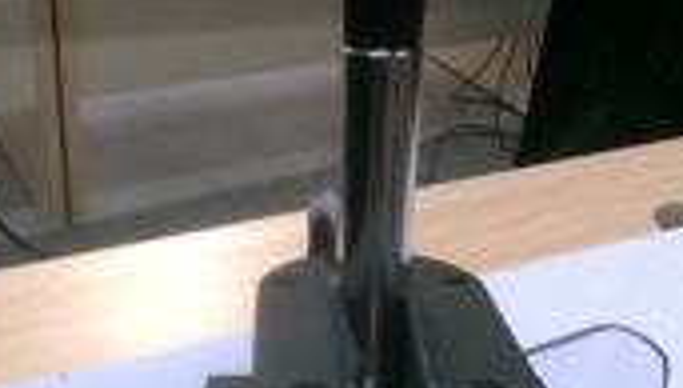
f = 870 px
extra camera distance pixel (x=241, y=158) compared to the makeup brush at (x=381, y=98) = 173.2 centimeters.
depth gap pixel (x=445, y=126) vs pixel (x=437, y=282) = 201.9 centimeters.
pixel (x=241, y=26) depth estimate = 154.7 centimeters.
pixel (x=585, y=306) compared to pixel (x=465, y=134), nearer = Pixel (x=585, y=306).
